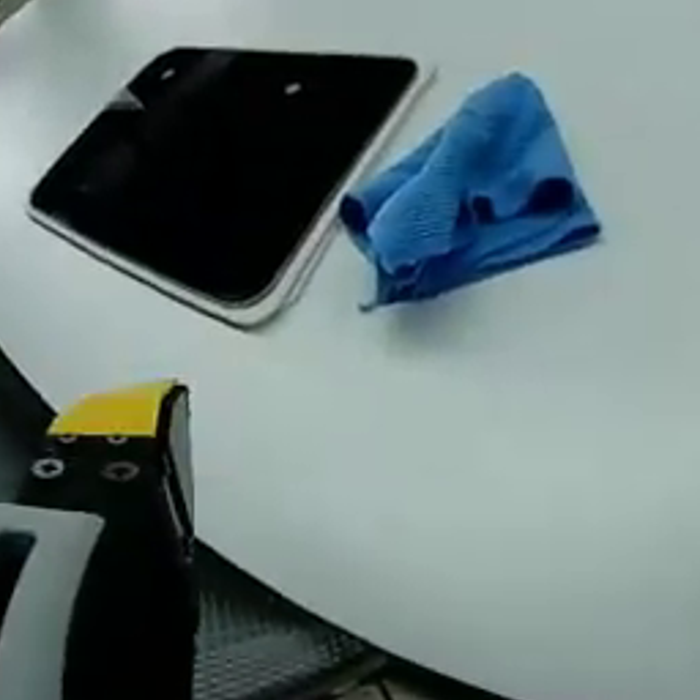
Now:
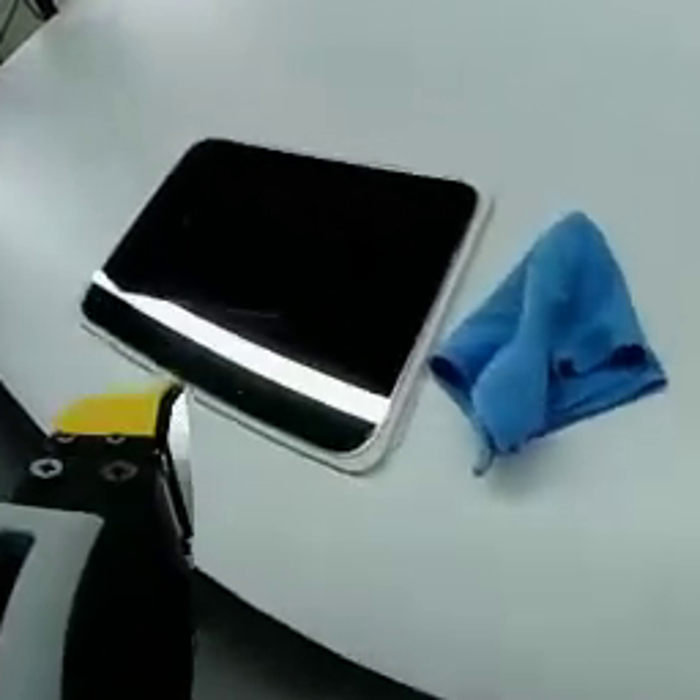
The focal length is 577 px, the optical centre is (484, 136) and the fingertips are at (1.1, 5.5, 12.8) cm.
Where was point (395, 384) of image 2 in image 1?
[300, 238]
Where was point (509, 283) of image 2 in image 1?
[434, 134]
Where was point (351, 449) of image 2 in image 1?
[245, 299]
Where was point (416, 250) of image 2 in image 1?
[348, 117]
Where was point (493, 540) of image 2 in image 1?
[385, 402]
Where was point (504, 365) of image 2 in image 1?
[406, 192]
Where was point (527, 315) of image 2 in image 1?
[441, 151]
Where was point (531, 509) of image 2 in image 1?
[431, 364]
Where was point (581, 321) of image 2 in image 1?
[505, 166]
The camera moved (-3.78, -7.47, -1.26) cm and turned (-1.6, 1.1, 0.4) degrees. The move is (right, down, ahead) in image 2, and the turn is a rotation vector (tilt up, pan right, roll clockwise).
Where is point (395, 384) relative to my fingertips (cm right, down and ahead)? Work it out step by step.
Same point in image 1: (300, 238)
Lens distortion: too large to triangulate
Depth ≈ 23.3 cm
Right of the camera ≈ -3.9 cm
Down from the camera ≈ 10.8 cm
Offset = (right, down, depth) - fingertips = (-3.9, 10.8, 23.3) - (1.1, 5.5, 12.8) = (-5.0, 5.3, 10.5) cm
Would closing now pinch that exact spot? no
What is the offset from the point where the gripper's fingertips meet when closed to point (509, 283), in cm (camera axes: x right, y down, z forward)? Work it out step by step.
Same point in image 1: (434, 134)
Lens distortion: small
Without the rotation = (434, 134) rotated by (1.6, -1.1, -0.4) degrees = (423, 118)
Shift in y = 118 - 283 = -165 px
Pixels from centre = 118 - 136 = -18 px
Depth = (focal length × move down - pixels from centre × move ahead) / shift = (577 × (-7.47) - (-18) × (-1.26)) / (-165) = (-4310.19 - 22.68) / (-165) = -4332.87 / (-165) = 26.3 cm
Right of the camera = (x - centre x) × depth / focal length = (509 - 484) × 26.3 / 577 = 1.1 cm
Down from the camera = (y - centre y) × depth / focal length = (283 - 136) × 26.3 / 577 = 6.7 cm
Offset = (right, down, depth) - fingertips = (1.1, 6.7, 26.3) - (1.1, 5.5, 12.8) = (0.0, 1.2, 13.5) cm
Would closing now pinch that exact spot? no
